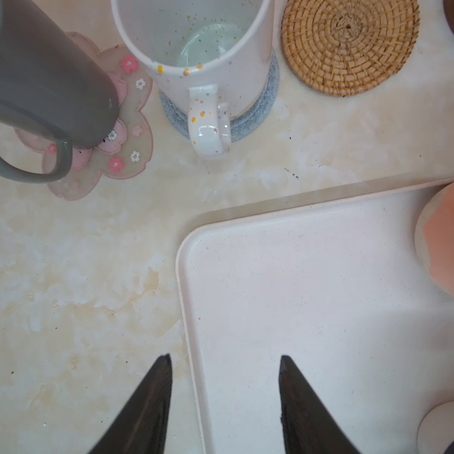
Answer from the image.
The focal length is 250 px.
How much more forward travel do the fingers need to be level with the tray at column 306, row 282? Estimated 11.0 cm.
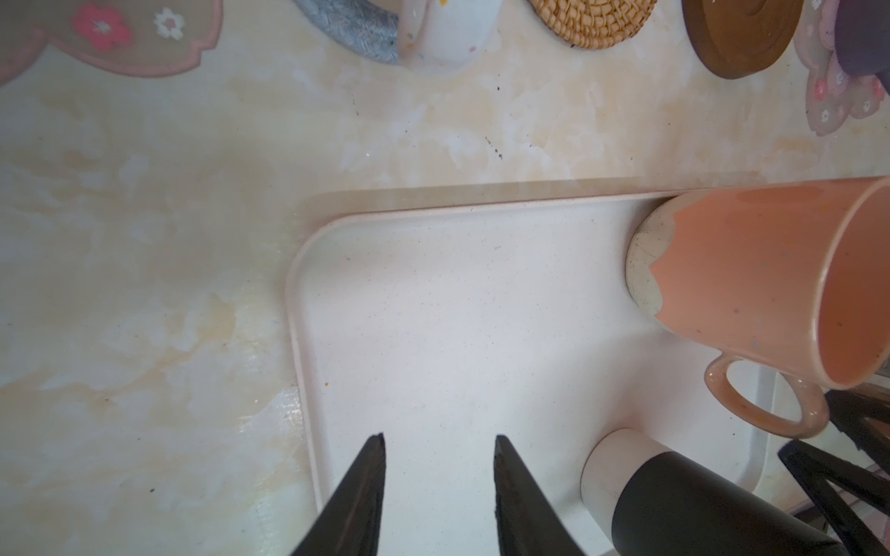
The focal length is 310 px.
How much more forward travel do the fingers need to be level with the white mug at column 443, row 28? Estimated 2.8 cm.
